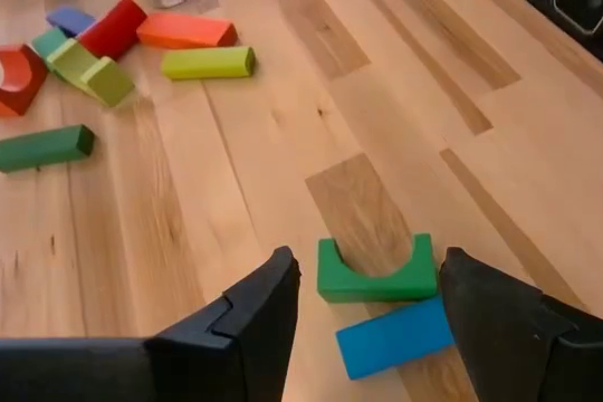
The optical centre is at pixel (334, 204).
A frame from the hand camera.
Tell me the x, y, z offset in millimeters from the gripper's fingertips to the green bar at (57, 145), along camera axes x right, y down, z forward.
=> [-226, -65, 169]
